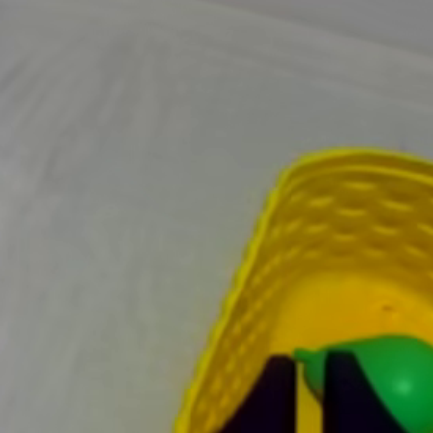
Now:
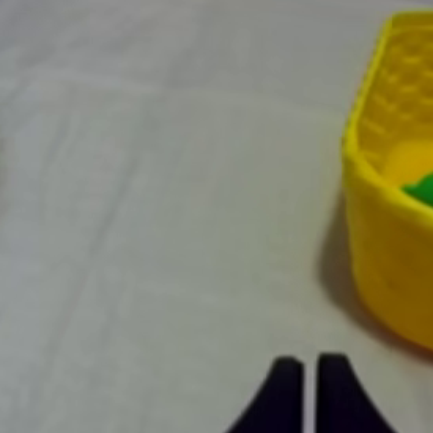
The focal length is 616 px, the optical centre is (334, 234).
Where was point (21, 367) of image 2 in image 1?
out of view
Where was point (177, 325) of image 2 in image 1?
out of view
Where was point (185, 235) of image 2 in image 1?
[40, 418]
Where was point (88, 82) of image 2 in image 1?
out of view
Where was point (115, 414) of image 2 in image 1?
out of view
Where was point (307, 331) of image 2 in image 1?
out of view
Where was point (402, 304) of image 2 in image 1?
out of view
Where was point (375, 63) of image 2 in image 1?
[242, 273]
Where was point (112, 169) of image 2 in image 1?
out of view
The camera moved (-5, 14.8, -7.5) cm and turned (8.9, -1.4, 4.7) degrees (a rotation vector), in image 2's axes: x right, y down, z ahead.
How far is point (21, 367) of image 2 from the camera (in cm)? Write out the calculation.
Same point in image 1: out of view, so can't triangulate
Estimated depth ≈ 26.0 cm
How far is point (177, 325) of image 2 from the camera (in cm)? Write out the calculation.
Same point in image 1: out of view, so can't triangulate
Estimated depth ≈ 29.7 cm
